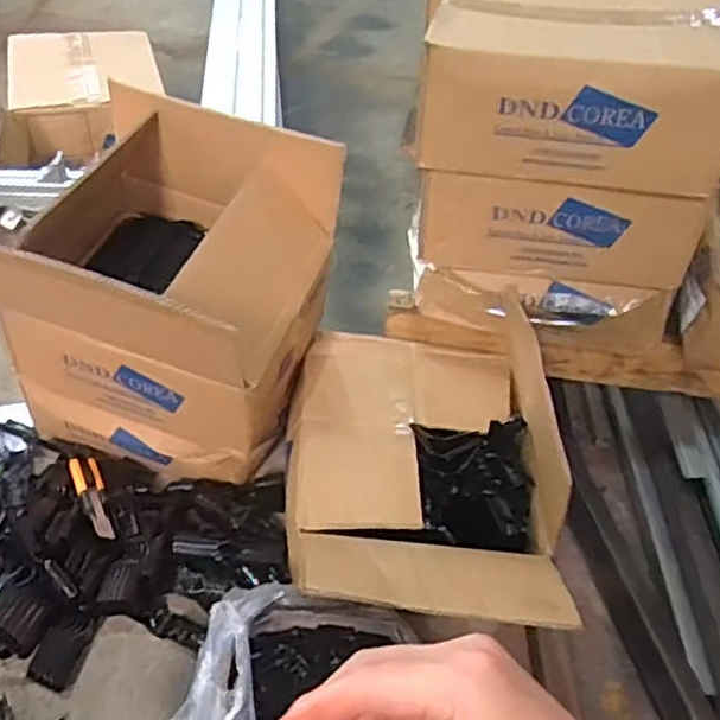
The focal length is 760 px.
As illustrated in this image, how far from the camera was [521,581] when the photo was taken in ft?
2.41

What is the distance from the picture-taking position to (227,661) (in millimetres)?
728

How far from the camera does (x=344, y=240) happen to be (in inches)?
53.14

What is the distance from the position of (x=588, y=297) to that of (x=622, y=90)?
10.58 inches

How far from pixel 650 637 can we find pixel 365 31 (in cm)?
174.7

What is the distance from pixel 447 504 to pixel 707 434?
0.42 m

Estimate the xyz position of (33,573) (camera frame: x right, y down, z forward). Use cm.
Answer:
(-35.9, 23.5, 82.4)

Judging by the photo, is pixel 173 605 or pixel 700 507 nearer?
pixel 173 605

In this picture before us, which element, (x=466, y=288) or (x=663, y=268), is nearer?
(x=663, y=268)

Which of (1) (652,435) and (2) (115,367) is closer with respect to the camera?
(2) (115,367)

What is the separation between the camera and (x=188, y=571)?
0.86 metres

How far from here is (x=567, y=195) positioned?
32.60 inches

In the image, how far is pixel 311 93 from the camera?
1773 mm

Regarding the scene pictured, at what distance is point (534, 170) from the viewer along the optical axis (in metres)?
0.81

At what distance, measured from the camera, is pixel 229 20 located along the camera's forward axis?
1524 millimetres

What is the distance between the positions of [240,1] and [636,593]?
135.6 centimetres

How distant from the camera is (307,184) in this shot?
0.90m

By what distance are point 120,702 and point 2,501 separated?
0.936 feet

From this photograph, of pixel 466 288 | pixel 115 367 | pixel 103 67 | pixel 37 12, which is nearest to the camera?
pixel 115 367

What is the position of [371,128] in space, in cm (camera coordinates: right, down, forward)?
(2.5, -49.1, 161.4)

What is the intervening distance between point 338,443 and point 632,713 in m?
0.44

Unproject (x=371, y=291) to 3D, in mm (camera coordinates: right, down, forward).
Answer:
(20, -116, 1280)

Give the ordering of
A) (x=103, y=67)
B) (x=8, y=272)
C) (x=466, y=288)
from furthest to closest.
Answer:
(x=103, y=67)
(x=466, y=288)
(x=8, y=272)
